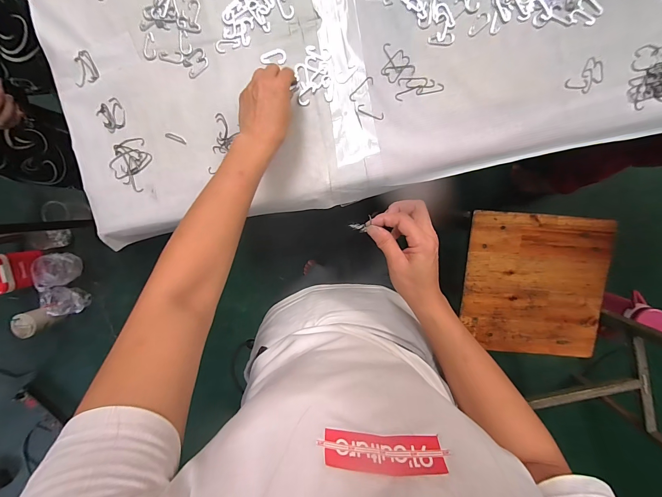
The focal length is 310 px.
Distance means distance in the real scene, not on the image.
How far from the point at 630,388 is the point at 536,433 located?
100.5cm

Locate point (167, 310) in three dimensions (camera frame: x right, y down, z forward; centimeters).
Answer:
(-14.4, 5.5, 27.3)

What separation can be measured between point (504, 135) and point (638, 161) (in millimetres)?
647

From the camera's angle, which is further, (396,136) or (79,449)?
(396,136)

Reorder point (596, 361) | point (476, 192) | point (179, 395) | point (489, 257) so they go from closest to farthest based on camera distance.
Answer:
point (179, 395), point (489, 257), point (476, 192), point (596, 361)

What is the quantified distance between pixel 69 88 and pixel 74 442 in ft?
1.733

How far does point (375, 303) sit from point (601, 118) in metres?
0.425

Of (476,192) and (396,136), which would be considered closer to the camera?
(396,136)

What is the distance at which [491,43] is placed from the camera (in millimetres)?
447

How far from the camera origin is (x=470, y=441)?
0.218m

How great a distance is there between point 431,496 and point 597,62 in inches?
23.12

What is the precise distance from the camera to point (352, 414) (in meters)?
0.226

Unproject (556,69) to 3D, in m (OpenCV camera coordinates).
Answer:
(0.329, -0.261, 0.451)

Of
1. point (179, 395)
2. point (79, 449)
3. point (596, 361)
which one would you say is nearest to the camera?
point (79, 449)

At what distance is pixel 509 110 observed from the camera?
0.460 meters

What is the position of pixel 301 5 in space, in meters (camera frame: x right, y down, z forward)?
(-0.042, -0.353, 0.450)

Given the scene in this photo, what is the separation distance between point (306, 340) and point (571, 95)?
51.2cm

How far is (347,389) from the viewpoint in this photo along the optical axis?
0.247 meters

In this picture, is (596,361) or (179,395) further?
(596,361)

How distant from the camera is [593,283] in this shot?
65.2 centimetres

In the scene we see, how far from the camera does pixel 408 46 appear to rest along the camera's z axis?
0.451 metres

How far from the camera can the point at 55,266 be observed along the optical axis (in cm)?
124.6

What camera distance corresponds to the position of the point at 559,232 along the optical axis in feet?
2.093
